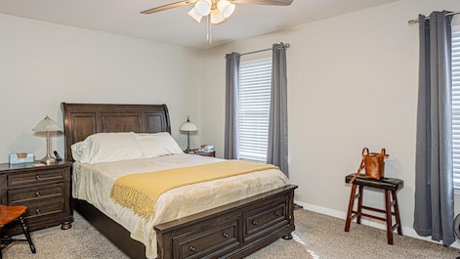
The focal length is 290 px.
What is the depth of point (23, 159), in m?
3.436
